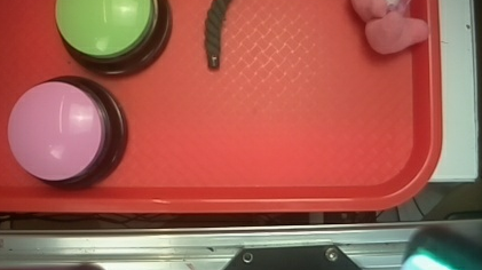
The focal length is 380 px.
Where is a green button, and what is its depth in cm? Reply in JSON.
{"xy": [104, 1], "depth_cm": 26.4}
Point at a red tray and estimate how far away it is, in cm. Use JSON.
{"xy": [308, 121], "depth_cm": 30.1}
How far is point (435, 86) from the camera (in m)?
0.295
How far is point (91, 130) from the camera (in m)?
0.258
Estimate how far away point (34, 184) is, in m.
0.292
